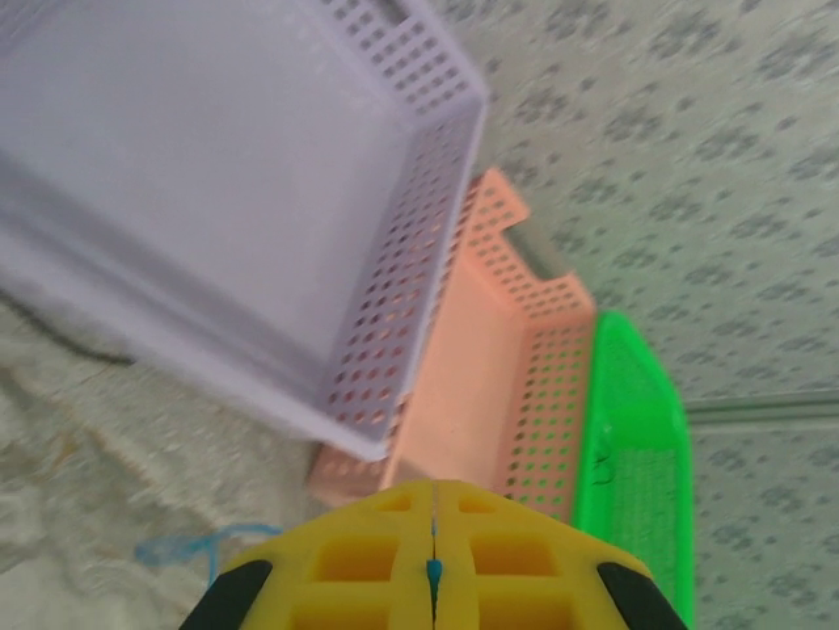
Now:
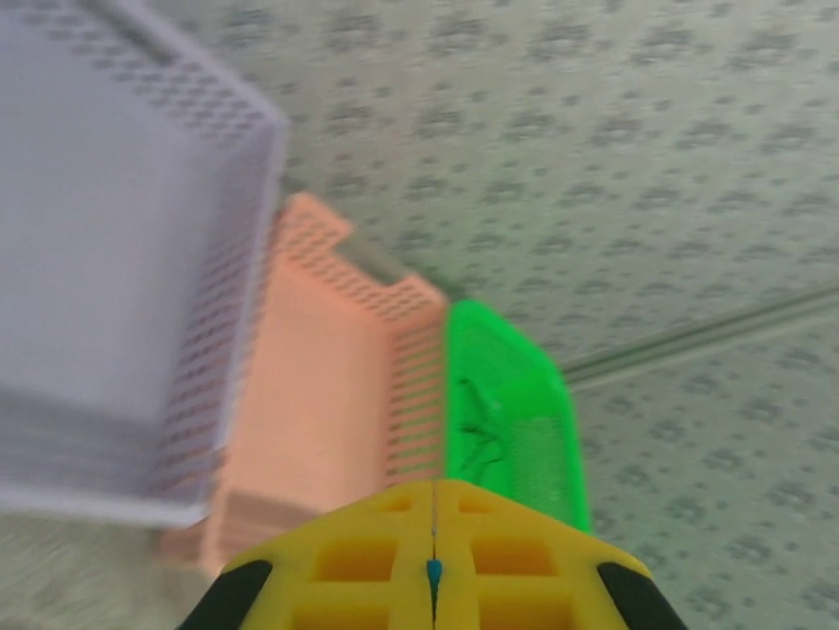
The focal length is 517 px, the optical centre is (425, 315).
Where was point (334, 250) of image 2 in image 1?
[505, 233]
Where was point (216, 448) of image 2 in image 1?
[403, 393]
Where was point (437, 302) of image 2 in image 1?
[586, 307]
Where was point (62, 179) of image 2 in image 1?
[289, 111]
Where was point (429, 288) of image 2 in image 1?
[582, 290]
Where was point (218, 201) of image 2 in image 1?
[406, 162]
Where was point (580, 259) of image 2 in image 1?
[732, 296]
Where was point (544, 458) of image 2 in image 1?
[652, 493]
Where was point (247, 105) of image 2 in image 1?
[457, 74]
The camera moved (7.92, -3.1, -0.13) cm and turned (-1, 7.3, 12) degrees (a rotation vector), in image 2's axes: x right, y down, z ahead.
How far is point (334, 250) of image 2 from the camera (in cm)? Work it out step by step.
Match in image 1: (505, 233)
Lens distortion: small
Without the rotation = (505, 233) rotated by (1, -7.3, -12) degrees = (420, 217)
Disparity in x = 420 - 334 = 86 px
Pixels from centre = 420 - 425 = -5 px
Depth = (focal length * move right - pixels from centre * move ahead) / disparity = (517 * 7.92 - (-5) * (-0.13)) / 86 = (4094.64 - 0.65) / 86 = 4093.99 / 86 = 47.6 cm
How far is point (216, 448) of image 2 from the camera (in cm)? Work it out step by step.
Match in image 1: (403, 393)
Lens distortion: small
Without the rotation = (403, 393) rotated by (1, -7.3, -12) degrees = (353, 395)
Disparity in x = 353 - 216 = 137 px
Pixels from centre = 353 - 425 = -72 px
Depth = (focal length * move right - pixels from centre * move ahead) / disparity = (517 * 7.92 - (-72) * (-0.13)) / 137 = (4094.64 - 9.36) / 137 = 4085.28 / 137 = 29.8 cm
